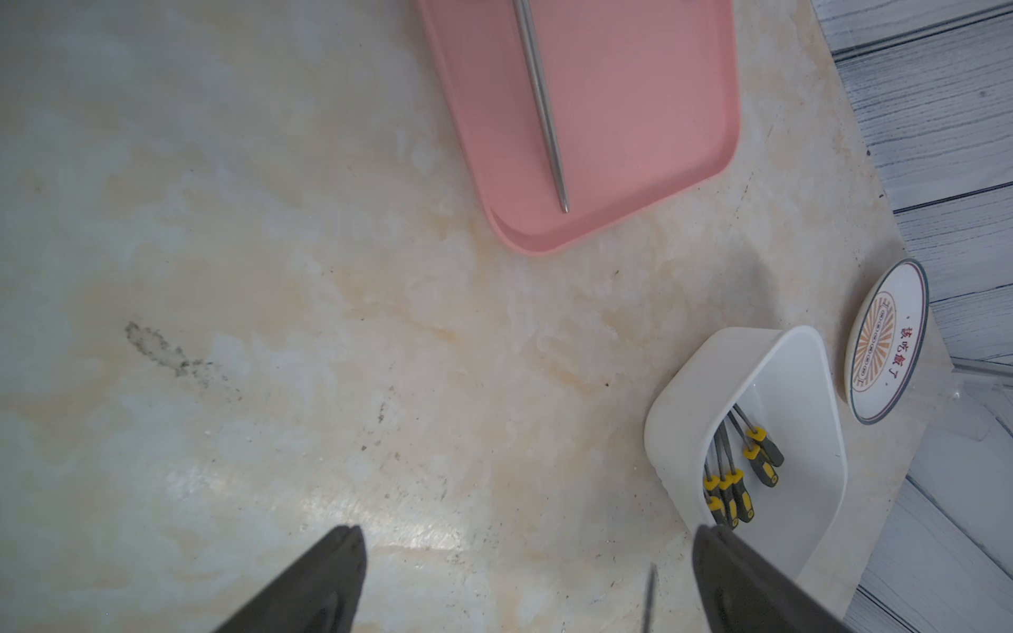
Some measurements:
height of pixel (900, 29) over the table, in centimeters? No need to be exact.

4 centimeters

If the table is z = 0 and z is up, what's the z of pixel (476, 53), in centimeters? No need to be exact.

0 centimeters

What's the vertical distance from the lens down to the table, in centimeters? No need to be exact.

20 centimeters

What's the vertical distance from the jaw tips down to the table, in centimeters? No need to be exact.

13 centimeters

